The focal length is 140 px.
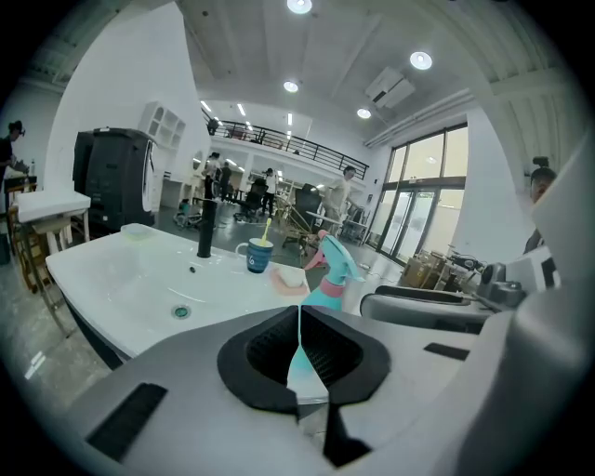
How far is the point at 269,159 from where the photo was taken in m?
4.975

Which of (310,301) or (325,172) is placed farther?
(325,172)

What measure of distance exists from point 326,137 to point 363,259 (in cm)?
508.5

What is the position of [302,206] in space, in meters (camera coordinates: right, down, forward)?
(0.077, -0.515, 2.321)

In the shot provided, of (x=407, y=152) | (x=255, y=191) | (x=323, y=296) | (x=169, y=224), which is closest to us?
(x=323, y=296)

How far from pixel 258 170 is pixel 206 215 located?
224.32 inches

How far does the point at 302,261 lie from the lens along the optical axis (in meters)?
1.860

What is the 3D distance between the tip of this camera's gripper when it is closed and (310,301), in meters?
0.074

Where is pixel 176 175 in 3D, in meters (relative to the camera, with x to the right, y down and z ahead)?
(-2.541, -1.301, 2.240)

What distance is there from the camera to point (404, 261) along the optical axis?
3.376 m

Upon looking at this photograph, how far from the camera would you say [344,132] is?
16.060 ft

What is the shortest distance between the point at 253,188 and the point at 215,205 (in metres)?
3.144

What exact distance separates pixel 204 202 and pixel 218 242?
1.660m

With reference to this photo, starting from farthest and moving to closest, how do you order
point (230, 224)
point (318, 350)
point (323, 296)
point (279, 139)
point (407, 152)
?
point (279, 139), point (407, 152), point (230, 224), point (323, 296), point (318, 350)

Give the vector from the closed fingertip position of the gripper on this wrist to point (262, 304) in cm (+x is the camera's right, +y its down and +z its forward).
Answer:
(-8.9, 10.1, 19.0)

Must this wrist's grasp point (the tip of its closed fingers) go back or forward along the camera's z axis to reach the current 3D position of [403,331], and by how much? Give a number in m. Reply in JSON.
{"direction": "back", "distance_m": 0.058}

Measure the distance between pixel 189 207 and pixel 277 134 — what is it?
444.8 cm

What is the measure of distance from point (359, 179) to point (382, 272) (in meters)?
4.115

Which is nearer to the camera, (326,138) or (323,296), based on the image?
(323,296)

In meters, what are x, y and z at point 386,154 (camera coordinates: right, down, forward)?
(3.580, -3.363, 4.661)

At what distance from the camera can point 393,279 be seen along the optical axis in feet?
7.568

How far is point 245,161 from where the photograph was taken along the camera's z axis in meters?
4.811

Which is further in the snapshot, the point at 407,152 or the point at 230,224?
the point at 407,152

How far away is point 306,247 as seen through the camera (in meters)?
2.212

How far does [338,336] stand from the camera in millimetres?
63

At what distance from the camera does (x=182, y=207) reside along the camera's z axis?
248.1 cm

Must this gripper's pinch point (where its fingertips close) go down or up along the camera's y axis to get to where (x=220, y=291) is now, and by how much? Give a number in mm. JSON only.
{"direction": "down", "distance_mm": 76}
